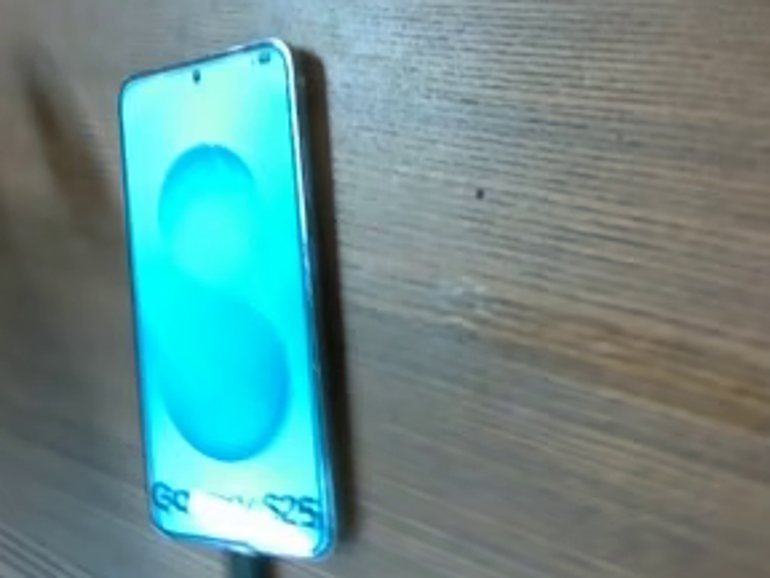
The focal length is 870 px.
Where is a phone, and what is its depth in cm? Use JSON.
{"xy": [212, 111], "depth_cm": 25.3}
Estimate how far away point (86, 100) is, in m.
0.290
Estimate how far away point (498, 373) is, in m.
0.220
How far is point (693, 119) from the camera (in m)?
0.196
